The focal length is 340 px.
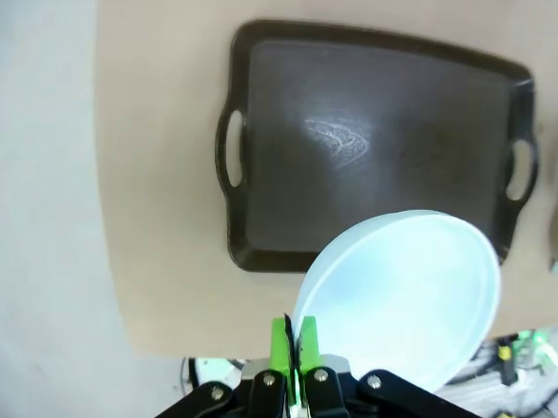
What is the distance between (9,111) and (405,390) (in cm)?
157.1

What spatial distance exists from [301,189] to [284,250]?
8.0cm

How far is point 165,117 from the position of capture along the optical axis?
1.244ft

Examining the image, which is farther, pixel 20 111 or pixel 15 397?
pixel 15 397

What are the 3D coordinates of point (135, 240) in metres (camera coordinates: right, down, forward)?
(-0.187, 0.041, 0.421)

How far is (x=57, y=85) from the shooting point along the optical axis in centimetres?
105.7

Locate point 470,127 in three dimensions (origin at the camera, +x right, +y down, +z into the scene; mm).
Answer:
(244, -105, 388)

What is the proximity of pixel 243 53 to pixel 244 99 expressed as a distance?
0.052m

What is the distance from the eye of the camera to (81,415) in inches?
60.06

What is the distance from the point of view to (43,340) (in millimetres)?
1372

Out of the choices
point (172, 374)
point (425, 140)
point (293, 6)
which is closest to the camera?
point (293, 6)

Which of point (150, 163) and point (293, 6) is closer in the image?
point (293, 6)

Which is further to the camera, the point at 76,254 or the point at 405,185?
the point at 76,254

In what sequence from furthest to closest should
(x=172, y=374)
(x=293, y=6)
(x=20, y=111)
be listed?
(x=172, y=374)
(x=20, y=111)
(x=293, y=6)

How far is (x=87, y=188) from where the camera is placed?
117.0 cm

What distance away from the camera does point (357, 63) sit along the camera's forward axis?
365mm

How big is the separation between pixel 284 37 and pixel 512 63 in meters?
0.290

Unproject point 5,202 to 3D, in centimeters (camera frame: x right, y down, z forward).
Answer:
(-119.0, -3.1, 116.3)

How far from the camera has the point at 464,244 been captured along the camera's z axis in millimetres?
145

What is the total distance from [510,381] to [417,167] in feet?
2.292

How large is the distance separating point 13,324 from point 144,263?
159.6 cm

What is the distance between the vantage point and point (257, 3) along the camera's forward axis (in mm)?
345

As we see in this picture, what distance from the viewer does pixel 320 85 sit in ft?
1.221
